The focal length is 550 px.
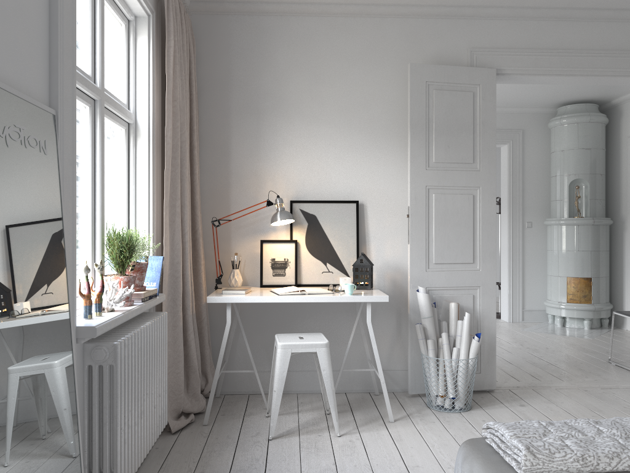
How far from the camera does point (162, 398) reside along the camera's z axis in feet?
9.13

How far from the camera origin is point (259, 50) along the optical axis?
12.9 ft

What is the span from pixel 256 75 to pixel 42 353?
2823 mm

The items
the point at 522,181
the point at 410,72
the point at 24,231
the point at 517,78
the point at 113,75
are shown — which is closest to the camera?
the point at 24,231

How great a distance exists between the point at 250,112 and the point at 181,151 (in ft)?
2.82

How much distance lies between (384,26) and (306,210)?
57.5 inches

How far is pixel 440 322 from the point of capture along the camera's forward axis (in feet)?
12.5

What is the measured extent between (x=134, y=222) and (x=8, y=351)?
166cm

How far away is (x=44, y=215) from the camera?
164 centimetres

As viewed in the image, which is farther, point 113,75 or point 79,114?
point 113,75

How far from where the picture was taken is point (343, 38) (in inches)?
156

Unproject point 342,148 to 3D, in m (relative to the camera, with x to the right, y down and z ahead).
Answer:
(0.20, -0.63, 3.97)

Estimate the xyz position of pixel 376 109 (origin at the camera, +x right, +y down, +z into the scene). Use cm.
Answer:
(45, -91, 398)

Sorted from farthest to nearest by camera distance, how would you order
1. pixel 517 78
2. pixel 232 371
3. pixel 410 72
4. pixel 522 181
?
pixel 522 181 > pixel 517 78 > pixel 410 72 > pixel 232 371

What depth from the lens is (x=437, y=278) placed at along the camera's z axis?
3871 mm

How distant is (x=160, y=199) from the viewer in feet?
10.4

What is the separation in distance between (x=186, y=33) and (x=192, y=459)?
8.52 feet

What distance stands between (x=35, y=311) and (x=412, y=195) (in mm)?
2771

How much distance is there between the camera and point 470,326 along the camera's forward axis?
3.92m

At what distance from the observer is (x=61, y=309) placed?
1706 mm

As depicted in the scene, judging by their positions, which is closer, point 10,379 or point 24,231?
point 10,379

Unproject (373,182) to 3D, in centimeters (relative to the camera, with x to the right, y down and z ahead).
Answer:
(42, -38, 398)
